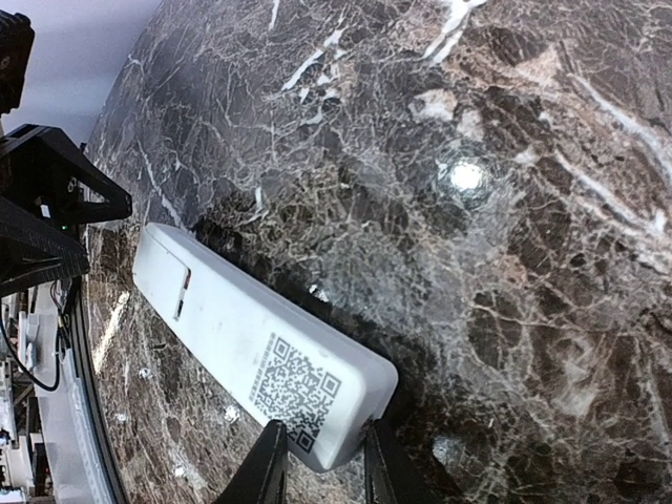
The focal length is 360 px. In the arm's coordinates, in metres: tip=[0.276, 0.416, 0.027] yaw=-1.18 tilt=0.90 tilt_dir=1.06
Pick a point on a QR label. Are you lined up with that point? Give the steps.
QR label: pixel (295, 393)
Spot straight below the gripper: (327, 435)
Error right in the picture ≈ -0.004 m
Error up in the picture ≈ 0.014 m
Picture right, in the arm's axes = (cos(yaw), sin(yaw)) = (cos(-1.18), sin(-1.18)) = (0.381, -0.925)
Picture up, in the arm's axes = (-sin(yaw), cos(yaw)) = (0.925, 0.381)
Move = error right × picture right + error up × picture up = -0.004 × (0.381, -0.925) + 0.014 × (0.925, 0.381) = (0.011, 0.009) m
Goal = tip + move = (0.276, 0.416) + (0.011, 0.009) = (0.287, 0.425) m
Distance to move = √(0.011² + 0.009²) = 0.014 m
Lined up (within 0.02 m)? 0.014 < 0.02, so yes
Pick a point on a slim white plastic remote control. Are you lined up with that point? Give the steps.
Slim white plastic remote control: pixel (284, 362)
Spot straight below the gripper: (327, 435)
Error right in the picture ≈ -0.008 m
Error up in the picture ≈ 0.022 m
Picture right, in the arm's axes = (cos(yaw), sin(yaw)) = (cos(-1.18), sin(-1.18)) = (0.381, -0.925)
Picture up, in the arm's axes = (-sin(yaw), cos(yaw)) = (0.925, 0.381)
Move = error right × picture right + error up × picture up = -0.008 × (0.381, -0.925) + 0.022 × (0.925, 0.381) = (0.017, 0.016) m
Goal = tip + move = (0.276, 0.416) + (0.017, 0.016) = (0.293, 0.432) m
Distance to move = √(0.017² + 0.016²) = 0.023 m
Lined up (within 0.02 m)? 0.023 ≥ 0.02, so no
